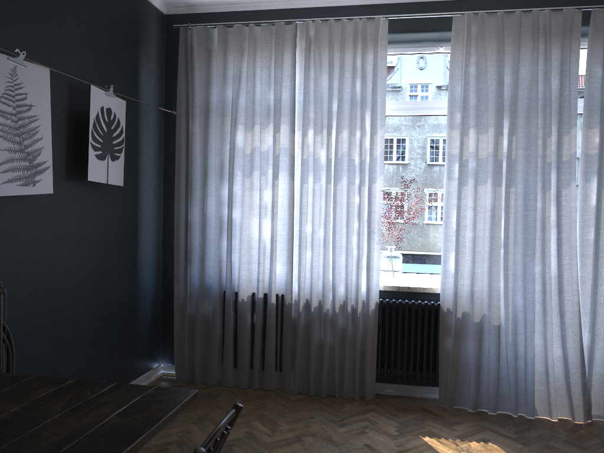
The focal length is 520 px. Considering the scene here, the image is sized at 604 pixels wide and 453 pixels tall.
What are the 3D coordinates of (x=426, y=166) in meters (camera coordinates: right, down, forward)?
(0.98, -0.54, 4.11)

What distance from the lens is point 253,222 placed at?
402 centimetres

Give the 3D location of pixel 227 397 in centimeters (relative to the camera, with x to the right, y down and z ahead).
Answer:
(-54, 119, 384)

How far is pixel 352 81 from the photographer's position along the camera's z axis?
3782mm

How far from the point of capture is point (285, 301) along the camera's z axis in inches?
156

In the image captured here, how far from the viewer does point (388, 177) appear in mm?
4161

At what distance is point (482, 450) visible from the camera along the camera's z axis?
3065 millimetres

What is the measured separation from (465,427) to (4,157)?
309 centimetres

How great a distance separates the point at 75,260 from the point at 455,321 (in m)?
2.55

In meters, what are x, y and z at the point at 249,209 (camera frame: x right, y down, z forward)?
(-0.40, -0.20, 3.98)

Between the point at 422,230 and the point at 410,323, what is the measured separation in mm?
752

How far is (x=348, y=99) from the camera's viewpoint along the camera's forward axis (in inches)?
150

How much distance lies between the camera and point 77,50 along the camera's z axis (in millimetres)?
3137

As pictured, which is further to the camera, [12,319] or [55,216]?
[55,216]

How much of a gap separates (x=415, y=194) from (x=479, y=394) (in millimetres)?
1552

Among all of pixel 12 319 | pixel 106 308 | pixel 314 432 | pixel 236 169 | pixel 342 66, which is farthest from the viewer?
pixel 236 169

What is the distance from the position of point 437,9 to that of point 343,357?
2.67 metres

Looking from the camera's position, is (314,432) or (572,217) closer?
(314,432)

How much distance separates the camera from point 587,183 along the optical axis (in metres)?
3.52

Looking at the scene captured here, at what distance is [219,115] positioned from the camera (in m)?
3.99

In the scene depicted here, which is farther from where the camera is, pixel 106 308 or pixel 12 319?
pixel 106 308

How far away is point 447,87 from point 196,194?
2123 mm

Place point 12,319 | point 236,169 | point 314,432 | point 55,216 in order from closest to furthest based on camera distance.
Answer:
point 12,319, point 55,216, point 314,432, point 236,169
